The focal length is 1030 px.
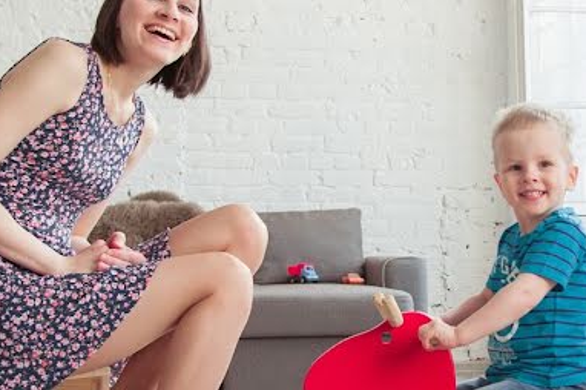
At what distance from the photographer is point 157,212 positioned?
13.6 feet

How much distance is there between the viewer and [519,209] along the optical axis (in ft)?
5.66

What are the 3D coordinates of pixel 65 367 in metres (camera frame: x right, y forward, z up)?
(-0.35, 1.57, -0.27)

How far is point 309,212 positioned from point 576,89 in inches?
50.7

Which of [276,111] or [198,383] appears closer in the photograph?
[198,383]

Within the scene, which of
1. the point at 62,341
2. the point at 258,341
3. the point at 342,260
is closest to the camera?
the point at 62,341

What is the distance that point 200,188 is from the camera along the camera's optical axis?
477cm

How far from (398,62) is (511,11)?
1.86 feet

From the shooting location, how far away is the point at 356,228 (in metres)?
4.47

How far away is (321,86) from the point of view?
486cm

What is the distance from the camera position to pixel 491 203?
4.92m

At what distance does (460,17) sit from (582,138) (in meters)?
0.89

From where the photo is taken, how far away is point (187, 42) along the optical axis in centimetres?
175

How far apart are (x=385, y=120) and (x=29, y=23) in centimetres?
170

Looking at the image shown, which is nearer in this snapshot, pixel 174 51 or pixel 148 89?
pixel 174 51

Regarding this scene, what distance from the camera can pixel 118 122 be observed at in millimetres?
1741

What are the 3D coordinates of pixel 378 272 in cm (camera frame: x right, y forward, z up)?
(35, 419, -32)

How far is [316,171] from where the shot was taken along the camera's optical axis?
4.83 metres

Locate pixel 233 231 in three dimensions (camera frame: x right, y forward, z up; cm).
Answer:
(-10, 171, -6)

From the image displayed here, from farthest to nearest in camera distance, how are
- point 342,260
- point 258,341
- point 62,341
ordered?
1. point 342,260
2. point 258,341
3. point 62,341

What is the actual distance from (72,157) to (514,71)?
3345mm

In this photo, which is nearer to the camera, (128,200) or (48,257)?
(48,257)

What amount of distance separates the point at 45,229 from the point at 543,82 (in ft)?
10.9
